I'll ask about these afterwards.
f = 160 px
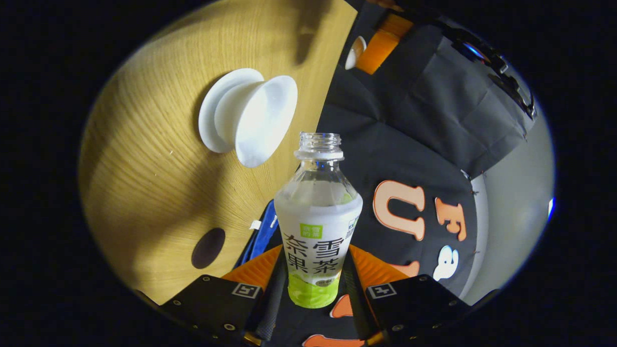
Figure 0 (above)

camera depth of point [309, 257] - 9.6 centimeters
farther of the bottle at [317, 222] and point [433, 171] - point [433, 171]
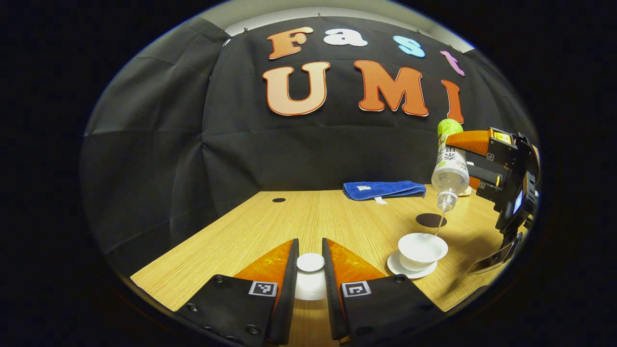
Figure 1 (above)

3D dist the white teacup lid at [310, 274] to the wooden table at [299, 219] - 37.4 centimeters
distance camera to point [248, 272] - 8.1 centimeters
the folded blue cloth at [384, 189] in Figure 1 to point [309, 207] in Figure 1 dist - 34.0 centimeters
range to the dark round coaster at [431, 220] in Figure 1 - 33.3 centimeters
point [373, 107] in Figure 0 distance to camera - 73.4 centimeters
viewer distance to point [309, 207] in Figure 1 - 55.4 centimeters
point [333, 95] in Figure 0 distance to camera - 72.8 centimeters
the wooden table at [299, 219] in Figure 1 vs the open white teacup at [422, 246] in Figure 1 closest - the open white teacup
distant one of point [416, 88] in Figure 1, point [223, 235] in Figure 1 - point [416, 88] in Figure 1
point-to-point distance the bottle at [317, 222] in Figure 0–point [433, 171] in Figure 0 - 98.9 centimeters
